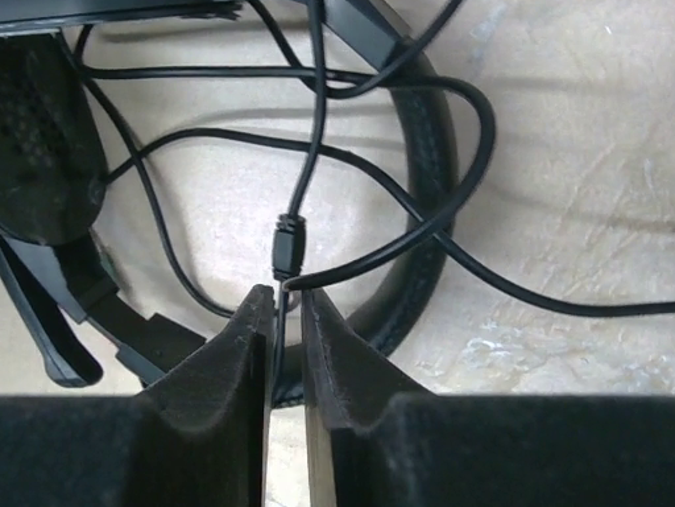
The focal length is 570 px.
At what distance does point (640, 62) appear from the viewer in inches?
6.64

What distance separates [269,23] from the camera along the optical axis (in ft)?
0.64

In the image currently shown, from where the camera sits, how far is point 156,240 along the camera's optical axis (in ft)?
0.81

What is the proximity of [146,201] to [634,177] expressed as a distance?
0.598 feet

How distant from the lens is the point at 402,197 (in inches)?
7.43

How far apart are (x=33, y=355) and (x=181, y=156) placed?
0.15m

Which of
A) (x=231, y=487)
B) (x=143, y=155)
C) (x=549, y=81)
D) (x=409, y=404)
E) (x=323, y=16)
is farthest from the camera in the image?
(x=143, y=155)

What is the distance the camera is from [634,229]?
183mm

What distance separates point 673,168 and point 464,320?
0.08 m

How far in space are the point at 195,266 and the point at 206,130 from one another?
0.06m

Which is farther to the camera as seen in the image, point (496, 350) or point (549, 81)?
point (496, 350)

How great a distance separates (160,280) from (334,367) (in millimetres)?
178

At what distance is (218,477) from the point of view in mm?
58

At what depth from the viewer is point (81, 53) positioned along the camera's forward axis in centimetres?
22.4

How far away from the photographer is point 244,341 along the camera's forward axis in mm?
102

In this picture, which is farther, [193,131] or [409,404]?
[193,131]

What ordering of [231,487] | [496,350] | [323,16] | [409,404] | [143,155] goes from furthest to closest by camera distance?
[143,155] > [496,350] > [323,16] > [231,487] > [409,404]

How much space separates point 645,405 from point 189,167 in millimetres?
212

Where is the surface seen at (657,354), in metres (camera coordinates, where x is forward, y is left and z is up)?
(0.194, -0.103, -0.033)

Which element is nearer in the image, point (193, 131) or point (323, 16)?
point (323, 16)

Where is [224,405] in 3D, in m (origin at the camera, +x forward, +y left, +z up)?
(0.072, 0.014, -0.019)

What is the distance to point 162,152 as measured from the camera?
9.05 inches

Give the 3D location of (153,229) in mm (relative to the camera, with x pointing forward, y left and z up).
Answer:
(244, 80, 11)
